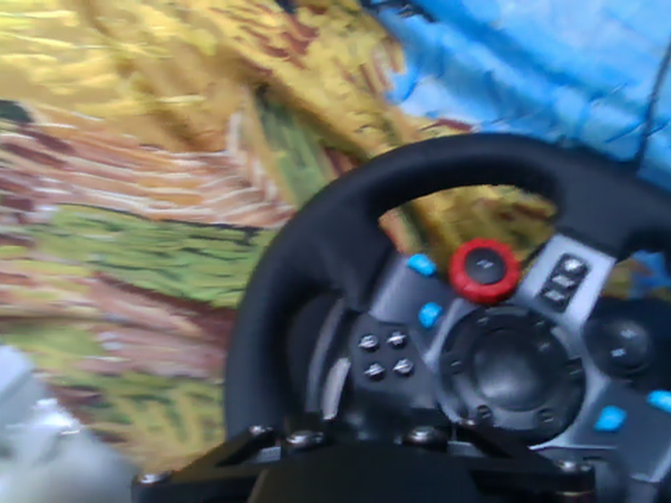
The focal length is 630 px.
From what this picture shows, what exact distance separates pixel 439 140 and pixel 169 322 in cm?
28.4

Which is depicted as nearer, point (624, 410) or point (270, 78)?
point (624, 410)

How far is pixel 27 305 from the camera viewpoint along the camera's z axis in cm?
54.8

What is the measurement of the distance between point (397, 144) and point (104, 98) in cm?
22.1

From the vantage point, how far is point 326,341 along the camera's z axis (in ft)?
1.033

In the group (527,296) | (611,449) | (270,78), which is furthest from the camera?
(270,78)

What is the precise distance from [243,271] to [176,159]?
0.318 feet

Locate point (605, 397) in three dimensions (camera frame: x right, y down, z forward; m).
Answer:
(0.122, 0.066, 0.280)

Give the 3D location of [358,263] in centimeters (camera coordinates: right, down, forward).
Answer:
(1.2, 0.6, 32.2)

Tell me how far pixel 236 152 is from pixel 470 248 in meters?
0.212

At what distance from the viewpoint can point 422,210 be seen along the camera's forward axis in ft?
1.438

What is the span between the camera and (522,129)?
41.1 cm

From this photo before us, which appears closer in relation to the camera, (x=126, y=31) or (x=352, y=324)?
(x=352, y=324)

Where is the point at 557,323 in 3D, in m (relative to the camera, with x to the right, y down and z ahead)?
(0.107, 0.035, 0.299)

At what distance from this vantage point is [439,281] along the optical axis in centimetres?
31.7

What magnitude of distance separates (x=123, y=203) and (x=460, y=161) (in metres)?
0.282

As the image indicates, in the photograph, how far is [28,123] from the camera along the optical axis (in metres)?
0.498

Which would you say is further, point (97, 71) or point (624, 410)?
point (97, 71)

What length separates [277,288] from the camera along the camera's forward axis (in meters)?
0.316

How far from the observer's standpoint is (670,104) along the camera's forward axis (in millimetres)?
385

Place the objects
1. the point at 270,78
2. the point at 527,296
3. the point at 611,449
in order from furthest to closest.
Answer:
the point at 270,78 → the point at 527,296 → the point at 611,449

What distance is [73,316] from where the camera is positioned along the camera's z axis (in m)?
0.539

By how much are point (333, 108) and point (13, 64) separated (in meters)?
0.248
